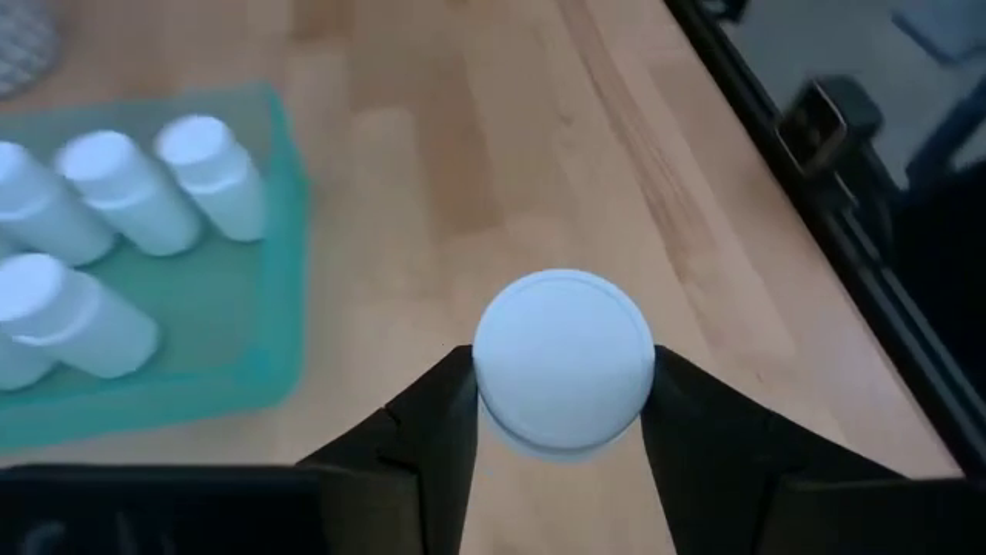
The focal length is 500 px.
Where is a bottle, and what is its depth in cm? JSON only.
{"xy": [201, 151], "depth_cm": 26.1}
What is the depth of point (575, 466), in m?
0.246
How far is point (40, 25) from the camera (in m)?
0.407
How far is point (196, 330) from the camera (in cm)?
28.7
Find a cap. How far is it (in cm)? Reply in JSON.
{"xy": [563, 344], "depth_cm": 9.7}
